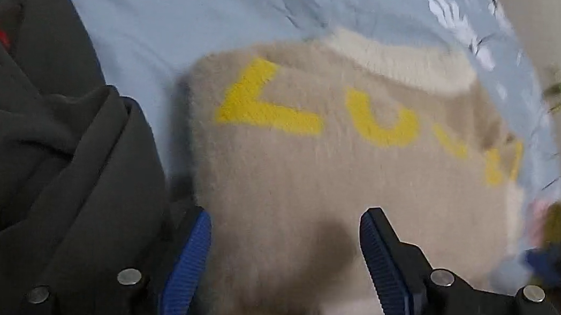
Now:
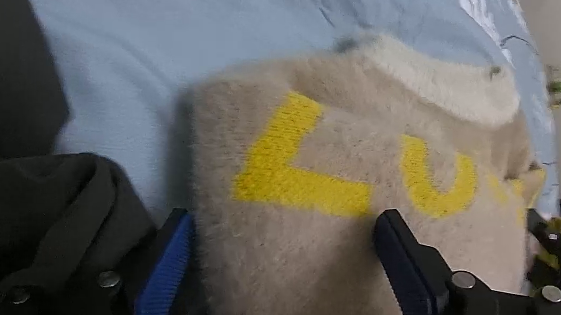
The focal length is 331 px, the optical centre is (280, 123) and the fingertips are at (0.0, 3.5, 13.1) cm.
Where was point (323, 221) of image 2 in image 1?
[280, 134]
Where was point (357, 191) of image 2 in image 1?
[309, 118]
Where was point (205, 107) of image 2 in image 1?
[197, 70]
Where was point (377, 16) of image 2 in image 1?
[334, 16]
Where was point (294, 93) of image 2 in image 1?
[260, 58]
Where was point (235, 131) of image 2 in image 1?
[218, 82]
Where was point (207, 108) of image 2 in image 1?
[199, 71]
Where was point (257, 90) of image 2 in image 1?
[233, 56]
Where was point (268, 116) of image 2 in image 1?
[240, 71]
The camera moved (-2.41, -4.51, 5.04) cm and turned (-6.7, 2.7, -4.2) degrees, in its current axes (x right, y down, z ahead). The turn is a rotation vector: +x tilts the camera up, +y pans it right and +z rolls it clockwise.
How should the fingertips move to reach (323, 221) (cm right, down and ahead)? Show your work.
In image 1: (280, 134)
Lens distortion: small
Corrected for the turn = (280, 134) rotated by (6.7, -2.7, 4.2) degrees = (265, 95)
Shift in y = 95 − 221 = -126 px
Pixels from centre = 95 − 123 = -28 px
Depth = (focal length × move down − pixels from centre × move ahead) ÷ shift = (331 × (-4.51) − (-28) × 5.04) ÷ (-126) = (-1492.81 − (-141.12)) ÷ (-126) = -1351.69 ÷ (-126) = 10.7 cm
Right of the camera = (x − centre x) × depth ÷ focal length = (323 − 280) × 10.7 ÷ 331 = 1.4 cm
Down from the camera = (y − centre y) × depth ÷ focal length = (221 − 123) × 10.7 ÷ 331 = 3.2 cm
From the fingertips = (right, down, depth) − fingertips = (1.4, 3.2, 10.7) − (0.0, 3.5, 13.1) = (1.4, -0.3, -2.4) cm
Would closing now pinch that exact spot? yes
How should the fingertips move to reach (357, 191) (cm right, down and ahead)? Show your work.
In image 1: (309, 118)
Lens distortion: small
Corrected for the turn = (309, 118) rotated by (6.7, -2.7, 4.2) degrees = (295, 81)
Shift in y = 81 − 191 = -110 px
Pixels from centre = 81 − 123 = -42 px
Depth = (focal length × move down − pixels from centre × move ahead) ÷ shift = (331 × (-4.51) − (-42) × 5.04) ÷ (-110) = (-1492.81 − (-211.68)) ÷ (-110) = -1281.13 ÷ (-110) = 11.6 cm
Right of the camera ≈ 2.8 cm
Down from the camera ≈ 2.5 cm
From the fingertips = (right, down, depth) − fingertips = (2.8, 2.5, 11.6) − (0.0, 3.5, 13.1) = (2.8, -1.0, -1.5) cm
Would closing now pinch that exact spot? maybe
